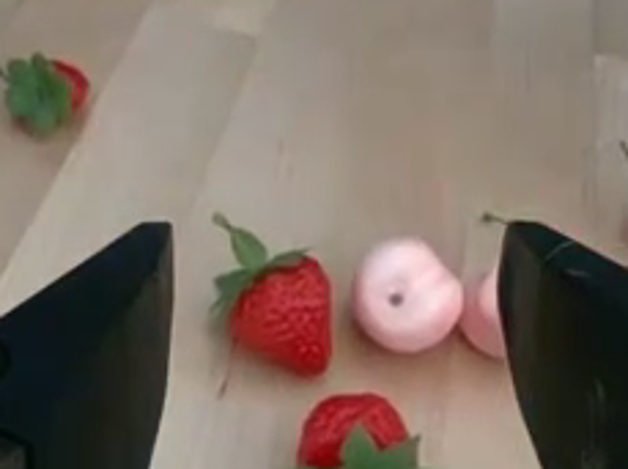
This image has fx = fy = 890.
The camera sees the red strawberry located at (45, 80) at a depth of 31cm.
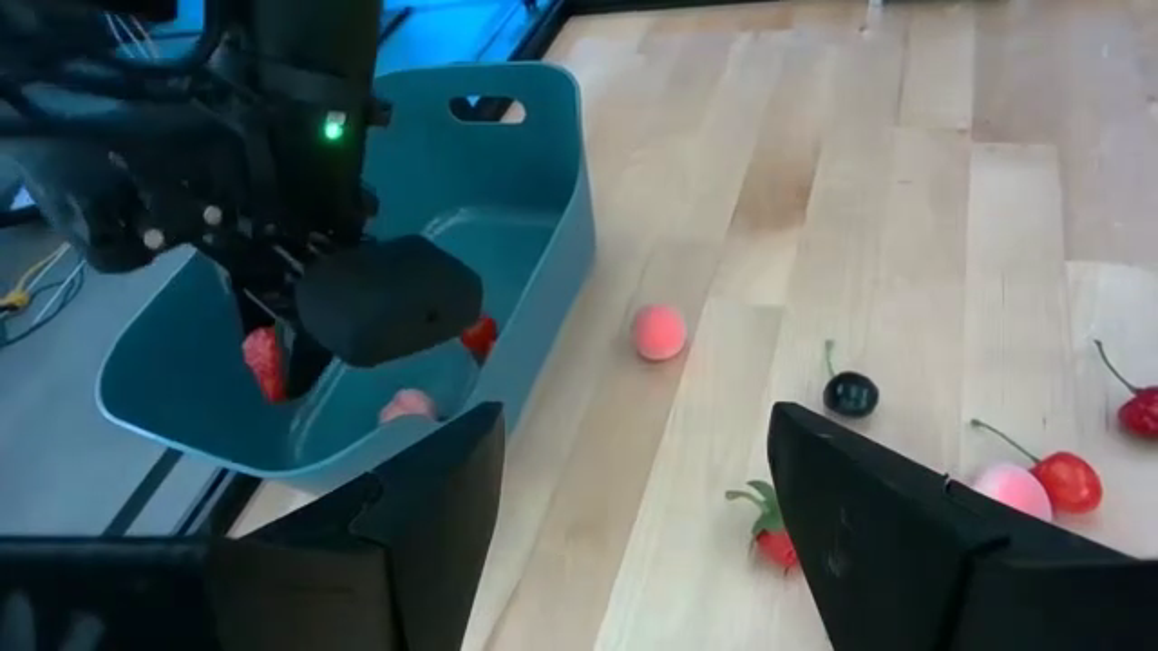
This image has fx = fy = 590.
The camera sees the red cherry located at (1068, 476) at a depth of 24cm.
